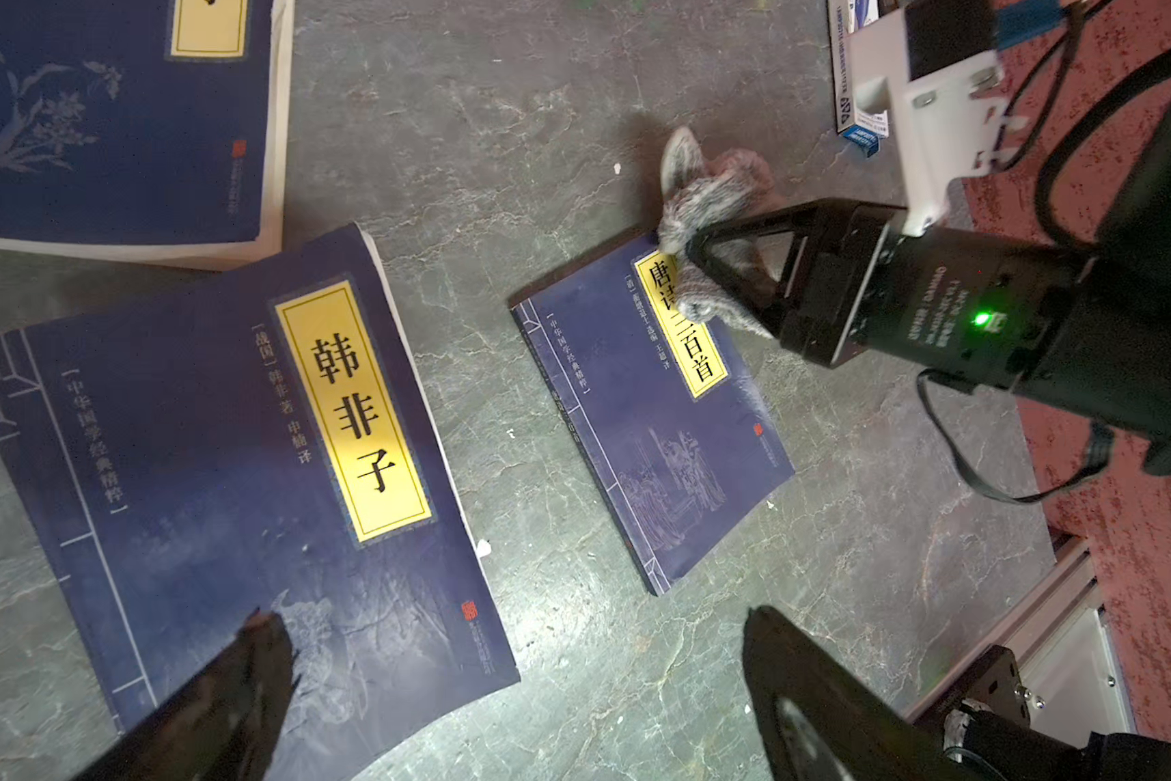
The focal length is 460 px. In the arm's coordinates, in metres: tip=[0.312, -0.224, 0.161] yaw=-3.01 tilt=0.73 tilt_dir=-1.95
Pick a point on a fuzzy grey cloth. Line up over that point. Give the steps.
Fuzzy grey cloth: at (712, 191)
Spot straight below the gripper: (425, 547)
Gap right in the image ≈ 0.174 m
Gap up in the image ≈ 0.180 m
Image right, in the arm's axes = (cos(yaw), sin(yaw)) = (cos(-3.01), sin(-3.01)) = (-0.991, -0.131)
Image up, in the arm's axes = (-sin(yaw), cos(yaw)) = (0.131, -0.991)
Move = gap right · image right + gap up · image up = 0.174 · (-0.991, -0.131) + 0.180 · (0.131, -0.991) = (-0.149, -0.201) m
Target = tip + move = (0.312, -0.224) + (-0.149, -0.201) = (0.163, -0.425) m
Distance to move = √((-0.149)² + (-0.201)²) = 0.250 m
Lined up to begin with (within 0.02 m)? 0.250 ≥ 0.02, so no
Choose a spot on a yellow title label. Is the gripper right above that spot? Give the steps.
Yellow title label: at (320, 319)
Spot straight below the gripper: (425, 547)
Gap right in the image ≈ -0.041 m
Gap up in the image ≈ 0.079 m
Image right, in the arm's axes = (cos(yaw), sin(yaw)) = (cos(-3.01), sin(-3.01)) = (-0.991, -0.131)
Image up, in the arm's axes = (-sin(yaw), cos(yaw)) = (0.131, -0.991)
Move = gap right · image right + gap up · image up = -0.041 · (-0.991, -0.131) + 0.079 · (0.131, -0.991) = (0.051, -0.073) m
Target = tip + move = (0.312, -0.224) + (0.051, -0.073) = (0.363, -0.297) m
Distance to move = √(0.051² + (-0.073)²) = 0.089 m
Lined up (within 0.02 m)? 0.089 ≥ 0.02, so no
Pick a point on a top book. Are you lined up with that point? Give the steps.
Top book: at (88, 114)
Spot straight below the gripper: (425, 547)
Gap right in the image ≈ -0.132 m
Gap up in the image ≈ 0.160 m
Image right, in the arm's axes = (cos(yaw), sin(yaw)) = (cos(-3.01), sin(-3.01)) = (-0.991, -0.131)
Image up, in the arm's axes = (-sin(yaw), cos(yaw)) = (0.131, -0.991)
Move = gap right · image right + gap up · image up = -0.132 · (-0.991, -0.131) + 0.160 · (0.131, -0.991) = (0.152, -0.141) m
Target = tip + move = (0.312, -0.224) + (0.152, -0.141) = (0.464, -0.365) m
Distance to move = √(0.152² + (-0.141)²) = 0.207 m
Lined up (within 0.02 m)? 0.207 ≥ 0.02, so no
